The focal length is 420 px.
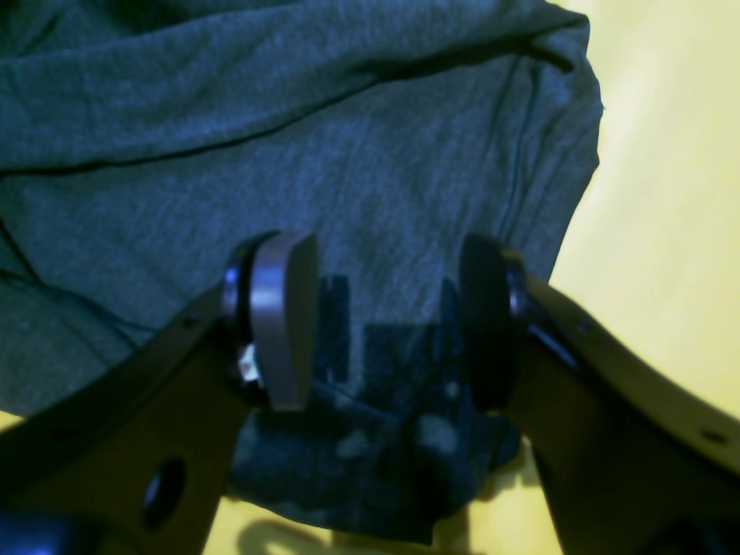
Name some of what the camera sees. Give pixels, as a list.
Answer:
- shirt [198,155]

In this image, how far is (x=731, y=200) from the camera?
16.1 cm

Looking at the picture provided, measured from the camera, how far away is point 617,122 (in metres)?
0.155

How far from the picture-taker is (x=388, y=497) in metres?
0.144

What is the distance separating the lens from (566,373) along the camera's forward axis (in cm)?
7.0

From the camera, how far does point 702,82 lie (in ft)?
0.523
